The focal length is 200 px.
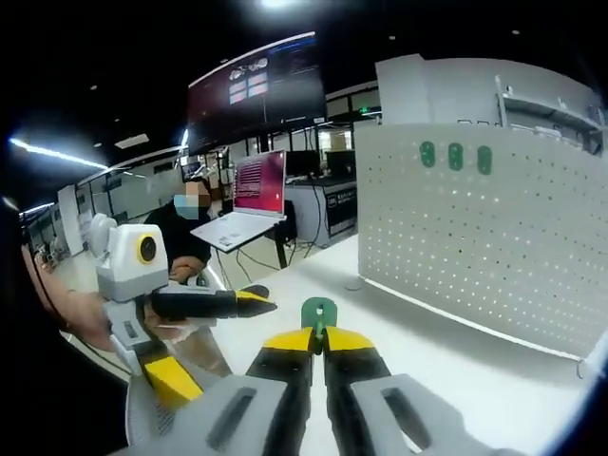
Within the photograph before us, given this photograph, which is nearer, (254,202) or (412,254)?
(412,254)

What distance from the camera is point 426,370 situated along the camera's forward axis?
0.238 m

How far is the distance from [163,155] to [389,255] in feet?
19.858

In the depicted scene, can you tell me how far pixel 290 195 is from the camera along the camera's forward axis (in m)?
2.631

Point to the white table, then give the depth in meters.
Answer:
[427,370], 0.236 meters

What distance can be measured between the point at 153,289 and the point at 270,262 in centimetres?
203.0

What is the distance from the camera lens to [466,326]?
0.970ft

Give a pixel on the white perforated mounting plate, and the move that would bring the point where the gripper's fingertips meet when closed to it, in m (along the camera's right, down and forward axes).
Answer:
(475,237), offset (0.259, -0.048, 0.135)

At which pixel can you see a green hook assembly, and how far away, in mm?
(318, 313), 135 mm

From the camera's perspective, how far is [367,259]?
481mm

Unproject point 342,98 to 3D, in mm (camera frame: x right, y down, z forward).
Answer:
(554, -2837, 3504)

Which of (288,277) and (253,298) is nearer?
(253,298)

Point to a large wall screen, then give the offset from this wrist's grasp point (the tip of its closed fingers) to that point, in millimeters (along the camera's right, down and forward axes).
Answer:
[256, 85], offset (-211, -553, 394)

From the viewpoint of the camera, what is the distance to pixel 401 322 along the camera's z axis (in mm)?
356

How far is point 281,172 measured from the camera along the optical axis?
664 mm

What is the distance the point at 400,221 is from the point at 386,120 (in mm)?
2743

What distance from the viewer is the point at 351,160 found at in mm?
3317

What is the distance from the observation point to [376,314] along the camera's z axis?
0.390 meters

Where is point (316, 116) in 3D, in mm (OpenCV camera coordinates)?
(2, -344, 519)

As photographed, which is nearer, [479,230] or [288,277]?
[479,230]

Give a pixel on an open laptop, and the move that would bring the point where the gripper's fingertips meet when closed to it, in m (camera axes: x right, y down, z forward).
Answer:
(249, 204), offset (-0.289, -0.175, 0.673)

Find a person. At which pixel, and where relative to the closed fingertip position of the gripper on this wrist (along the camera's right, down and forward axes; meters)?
(195, 223), offset (-0.572, -0.100, 0.684)

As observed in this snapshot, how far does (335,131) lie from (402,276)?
4.343 meters
